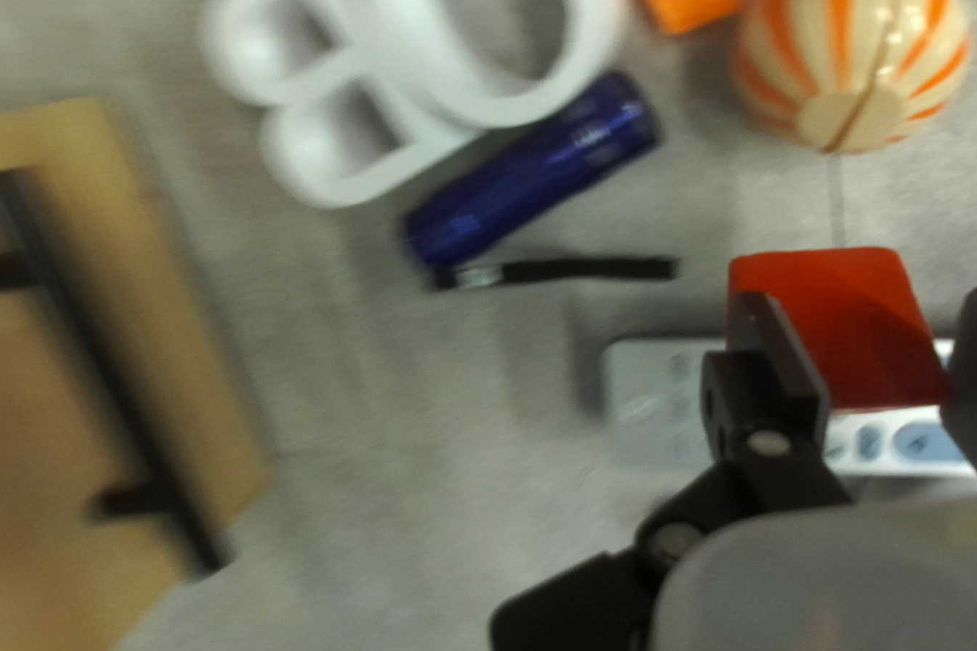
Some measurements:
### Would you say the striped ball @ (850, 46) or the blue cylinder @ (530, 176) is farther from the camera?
The blue cylinder.

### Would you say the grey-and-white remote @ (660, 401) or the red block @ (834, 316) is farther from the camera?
The grey-and-white remote.

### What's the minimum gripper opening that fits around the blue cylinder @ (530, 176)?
2.1 cm wide.

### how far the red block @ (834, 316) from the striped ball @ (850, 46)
That's roughly 5.7 cm.

